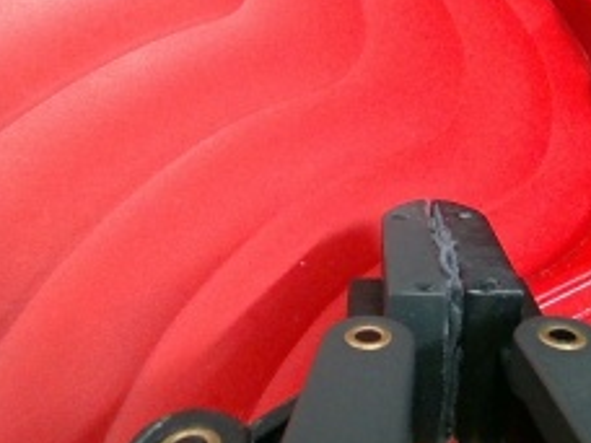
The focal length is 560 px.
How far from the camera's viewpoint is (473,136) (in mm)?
132

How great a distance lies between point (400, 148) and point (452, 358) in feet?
0.18

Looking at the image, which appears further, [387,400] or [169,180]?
[169,180]

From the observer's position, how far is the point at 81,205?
0.318ft

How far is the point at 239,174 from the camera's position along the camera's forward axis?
0.11m

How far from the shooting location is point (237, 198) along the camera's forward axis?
0.348ft

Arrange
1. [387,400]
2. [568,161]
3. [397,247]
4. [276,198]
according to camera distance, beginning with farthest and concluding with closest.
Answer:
[568,161], [276,198], [397,247], [387,400]

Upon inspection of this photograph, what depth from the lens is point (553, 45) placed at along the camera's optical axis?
154mm

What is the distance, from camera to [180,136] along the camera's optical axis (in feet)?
0.35

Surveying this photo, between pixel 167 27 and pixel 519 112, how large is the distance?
0.09 meters

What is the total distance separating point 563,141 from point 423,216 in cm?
7.0

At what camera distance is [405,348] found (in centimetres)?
6.8

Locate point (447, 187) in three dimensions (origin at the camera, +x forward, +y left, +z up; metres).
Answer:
(0.124, -0.034, 0.008)

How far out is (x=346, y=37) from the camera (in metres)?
0.12

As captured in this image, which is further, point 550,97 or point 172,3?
point 550,97

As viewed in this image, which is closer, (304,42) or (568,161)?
(304,42)

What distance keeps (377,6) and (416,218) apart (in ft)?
0.20

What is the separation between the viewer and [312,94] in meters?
0.12

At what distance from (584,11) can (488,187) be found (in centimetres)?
7.0

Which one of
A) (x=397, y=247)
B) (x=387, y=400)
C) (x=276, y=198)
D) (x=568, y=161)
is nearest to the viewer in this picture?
(x=387, y=400)

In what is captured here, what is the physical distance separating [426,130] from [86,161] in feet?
0.23

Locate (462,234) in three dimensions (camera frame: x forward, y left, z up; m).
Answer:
(0.092, -0.028, -0.002)

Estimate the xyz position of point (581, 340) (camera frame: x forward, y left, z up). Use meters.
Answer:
(0.067, -0.037, -0.015)
